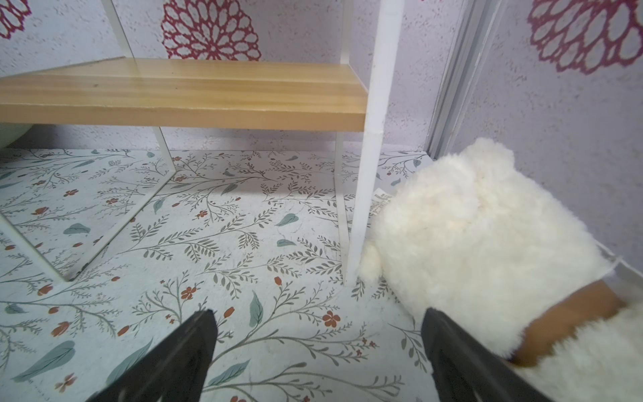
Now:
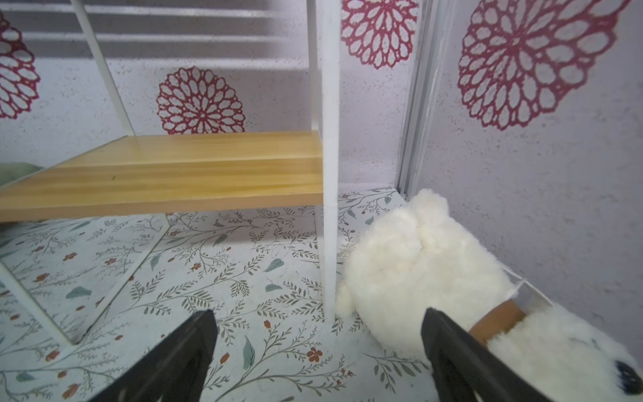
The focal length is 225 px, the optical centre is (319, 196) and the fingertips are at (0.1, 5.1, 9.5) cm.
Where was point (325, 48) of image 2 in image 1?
out of view
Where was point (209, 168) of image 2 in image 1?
[215, 84]
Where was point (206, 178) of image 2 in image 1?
[210, 92]
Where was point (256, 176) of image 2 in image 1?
[274, 94]
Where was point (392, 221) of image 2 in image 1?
[442, 171]
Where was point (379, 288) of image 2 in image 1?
[421, 250]
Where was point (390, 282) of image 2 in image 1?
[436, 244]
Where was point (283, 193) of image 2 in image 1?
[309, 110]
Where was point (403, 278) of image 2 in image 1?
[454, 240]
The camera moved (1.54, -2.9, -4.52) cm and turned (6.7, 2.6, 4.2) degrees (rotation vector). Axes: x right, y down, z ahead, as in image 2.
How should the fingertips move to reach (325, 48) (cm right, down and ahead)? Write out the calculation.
Match in image 1: out of view, so can't triangulate
Estimated depth ≈ 13.4 cm
Right of the camera ≈ 0.4 cm
Down from the camera ≈ -8.2 cm
From the fingertips = (right, down, depth) - fingertips = (0.4, -8.2, 13.4) - (0.1, 5.1, 9.5) = (0.3, -13.3, 3.9) cm
Between the fingers? no
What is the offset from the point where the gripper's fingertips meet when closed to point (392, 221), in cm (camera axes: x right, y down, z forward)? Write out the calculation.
Match in image 1: (442, 171)
Lens distortion: small
Corrected for the turn = (442, 171) rotated by (-6.7, -2.6, -4.2) degrees = (427, 189)
Disparity in x = 427 - 392 = 35 px
Pixels from centre = 427 - 319 = 108 px
Depth = (focal length · move right - pixels from centre · move ahead) / disparity = (225 · 1.54 - 108 · (-4.52)) / 35 = (346.5 - (-488.16)) / 35 = 834.66 / 35 = 23.8 cm
Right of the camera ≈ 7.8 cm
Down from the camera ≈ 2.4 cm
From the fingertips = (right, down, depth) - fingertips = (7.8, 2.4, 23.8) - (0.1, 5.1, 9.5) = (7.7, -2.7, 14.3) cm
Between the fingers? no
